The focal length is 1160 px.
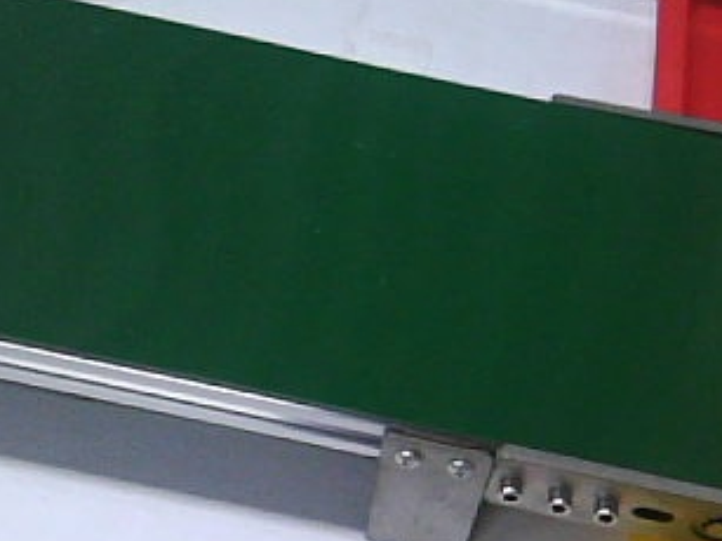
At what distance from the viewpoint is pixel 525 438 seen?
1.093 ft

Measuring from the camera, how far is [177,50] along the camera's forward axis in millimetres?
422

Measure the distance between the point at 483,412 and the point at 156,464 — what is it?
12.4cm

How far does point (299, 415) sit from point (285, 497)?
0.068 meters

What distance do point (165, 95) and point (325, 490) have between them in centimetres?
14.7

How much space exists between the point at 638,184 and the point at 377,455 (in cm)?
13.7

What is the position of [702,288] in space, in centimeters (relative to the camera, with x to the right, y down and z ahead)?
(11.1, 0.6, 37.4)

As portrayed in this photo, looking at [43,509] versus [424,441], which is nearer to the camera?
[424,441]

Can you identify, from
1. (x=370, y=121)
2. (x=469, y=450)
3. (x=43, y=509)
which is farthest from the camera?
(x=370, y=121)

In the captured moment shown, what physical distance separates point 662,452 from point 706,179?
115 millimetres

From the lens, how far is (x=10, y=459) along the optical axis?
0.393 m

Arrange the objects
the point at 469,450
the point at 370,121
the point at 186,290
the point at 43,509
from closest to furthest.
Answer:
the point at 469,450 → the point at 186,290 → the point at 43,509 → the point at 370,121

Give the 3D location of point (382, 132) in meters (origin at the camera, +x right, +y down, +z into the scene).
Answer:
(0.007, -0.048, 0.406)

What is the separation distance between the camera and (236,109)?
40.6 centimetres

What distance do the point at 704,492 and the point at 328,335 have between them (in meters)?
0.119

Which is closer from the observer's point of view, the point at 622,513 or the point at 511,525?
the point at 622,513

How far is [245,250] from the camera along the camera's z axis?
368mm

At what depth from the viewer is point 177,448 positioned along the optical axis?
0.401m

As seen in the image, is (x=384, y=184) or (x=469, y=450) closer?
(x=469, y=450)

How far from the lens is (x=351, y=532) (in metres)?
0.387

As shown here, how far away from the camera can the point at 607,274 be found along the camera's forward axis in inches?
14.74

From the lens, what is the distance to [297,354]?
1.131 ft

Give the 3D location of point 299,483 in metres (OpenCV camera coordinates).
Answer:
(-0.021, 0.074, 0.397)
